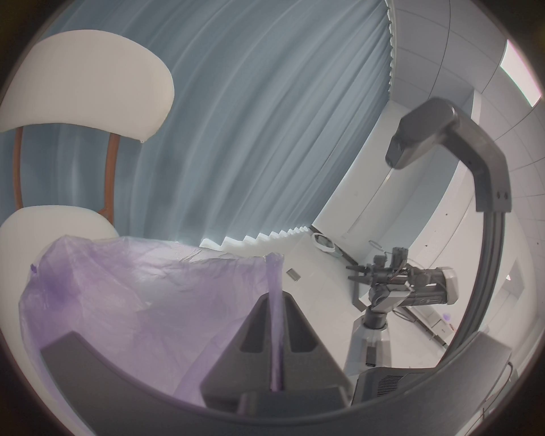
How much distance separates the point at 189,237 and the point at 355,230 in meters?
2.222

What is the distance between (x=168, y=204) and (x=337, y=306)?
55.28 inches

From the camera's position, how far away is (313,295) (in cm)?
109.6

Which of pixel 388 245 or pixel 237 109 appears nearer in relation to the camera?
pixel 237 109

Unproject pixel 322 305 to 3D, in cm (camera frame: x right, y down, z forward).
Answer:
(39.6, 68.4, 103.3)

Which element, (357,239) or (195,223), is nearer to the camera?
(195,223)

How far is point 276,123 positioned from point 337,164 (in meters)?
1.173

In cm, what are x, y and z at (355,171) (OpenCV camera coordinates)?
(127.0, -72.0, 200.9)

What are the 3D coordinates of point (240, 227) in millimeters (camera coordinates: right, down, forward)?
(-231, 65, 1078)

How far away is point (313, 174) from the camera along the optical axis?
1.327m

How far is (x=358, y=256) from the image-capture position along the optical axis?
208.6 cm

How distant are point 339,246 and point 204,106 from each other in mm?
2416

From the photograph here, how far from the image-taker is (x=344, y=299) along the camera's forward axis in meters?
1.233

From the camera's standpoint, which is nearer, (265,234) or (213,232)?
(213,232)

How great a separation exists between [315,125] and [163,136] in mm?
897

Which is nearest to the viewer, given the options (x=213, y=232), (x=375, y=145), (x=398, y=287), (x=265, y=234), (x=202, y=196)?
(x=398, y=287)

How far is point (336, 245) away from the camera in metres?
2.220

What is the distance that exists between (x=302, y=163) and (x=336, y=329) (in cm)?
127.0

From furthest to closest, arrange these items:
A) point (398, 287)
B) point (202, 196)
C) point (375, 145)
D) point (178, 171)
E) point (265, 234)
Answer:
1. point (375, 145)
2. point (265, 234)
3. point (202, 196)
4. point (178, 171)
5. point (398, 287)

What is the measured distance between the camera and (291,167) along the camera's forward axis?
1016mm

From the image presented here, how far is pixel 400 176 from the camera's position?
5.508ft

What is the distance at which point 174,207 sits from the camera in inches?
21.19

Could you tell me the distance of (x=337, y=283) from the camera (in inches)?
55.60
